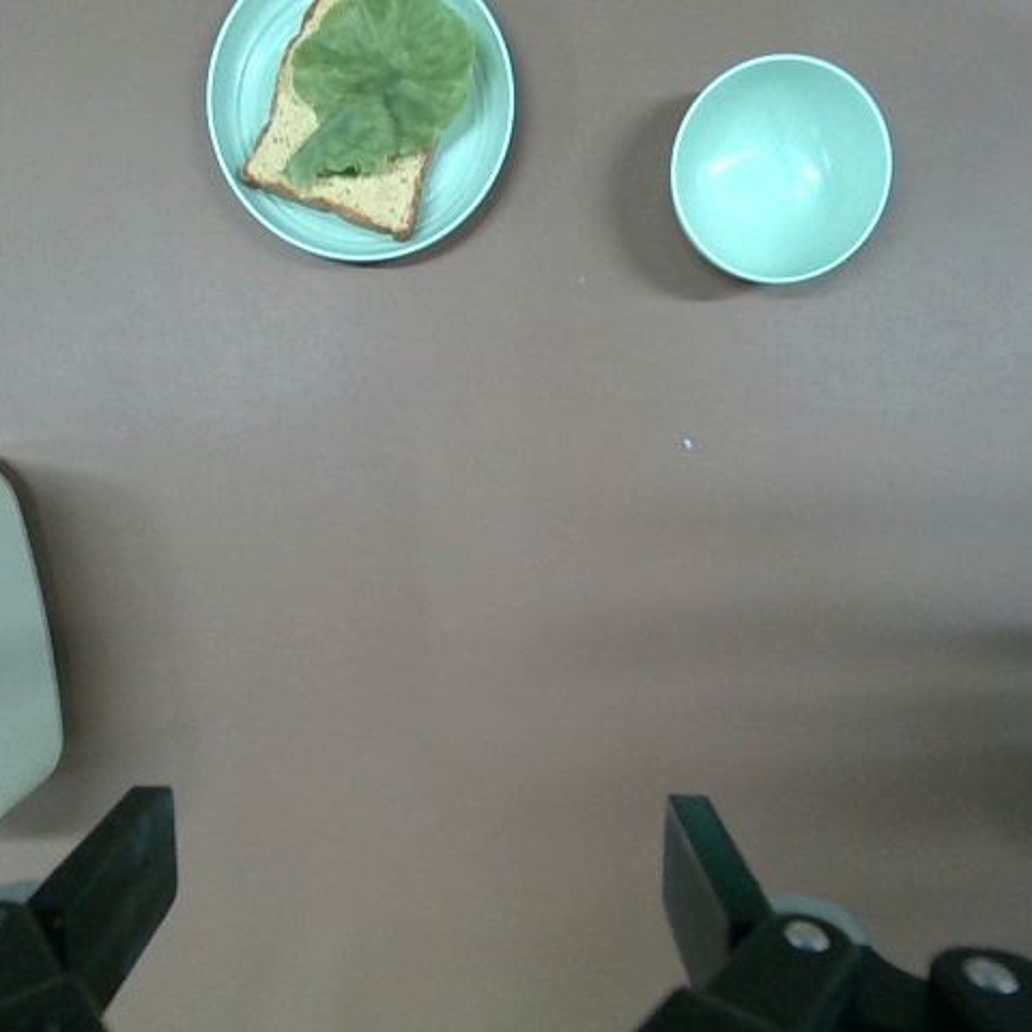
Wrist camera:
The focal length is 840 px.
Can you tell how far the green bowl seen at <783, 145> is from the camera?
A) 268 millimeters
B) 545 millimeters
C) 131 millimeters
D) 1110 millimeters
B
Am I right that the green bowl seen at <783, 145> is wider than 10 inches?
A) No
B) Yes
A
